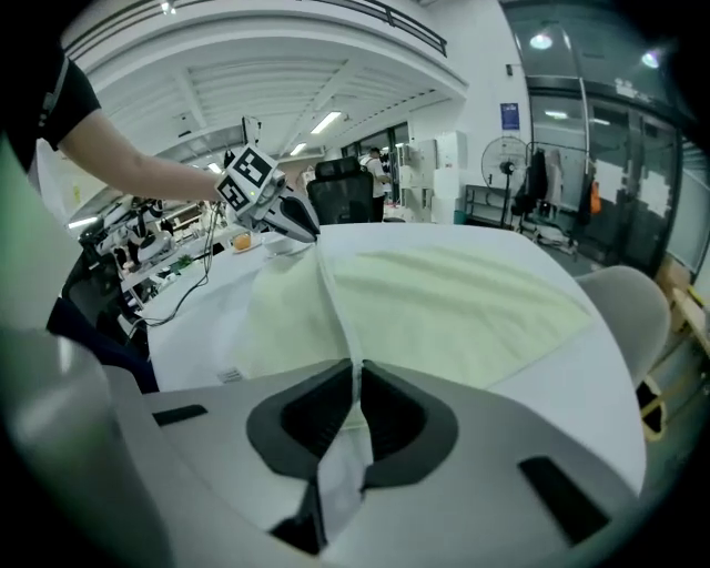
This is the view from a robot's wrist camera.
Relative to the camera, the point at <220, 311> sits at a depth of 10.7 inches.
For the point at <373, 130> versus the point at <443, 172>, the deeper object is the point at <373, 130>.
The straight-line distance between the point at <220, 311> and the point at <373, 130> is 215.9 inches.
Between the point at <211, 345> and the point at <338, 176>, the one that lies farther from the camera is the point at <338, 176>.
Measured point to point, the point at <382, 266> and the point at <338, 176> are 45.0 inches apart.
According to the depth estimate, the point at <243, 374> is 5.9 inches from the camera.
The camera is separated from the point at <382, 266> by 12.2 inches.
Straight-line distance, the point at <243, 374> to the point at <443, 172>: 131.2 inches.
